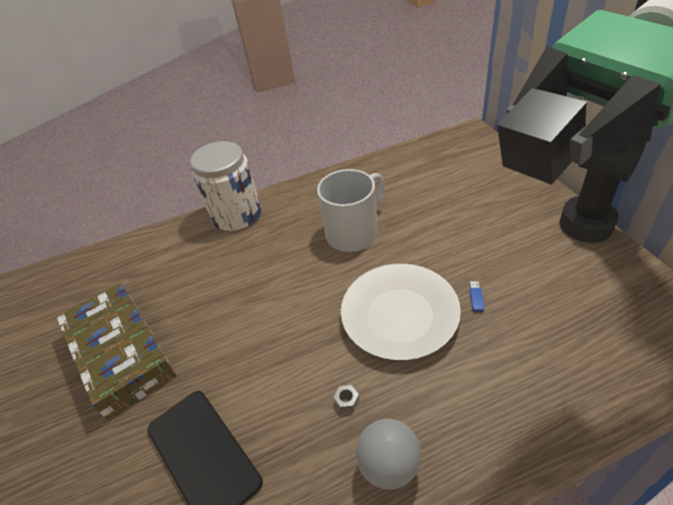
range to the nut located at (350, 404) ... 54.5 centimetres
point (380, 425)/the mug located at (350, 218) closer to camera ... point (380, 425)
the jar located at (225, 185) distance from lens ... 72.7 centimetres
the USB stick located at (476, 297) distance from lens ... 63.6 centimetres
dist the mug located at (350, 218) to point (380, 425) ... 30.7 centimetres
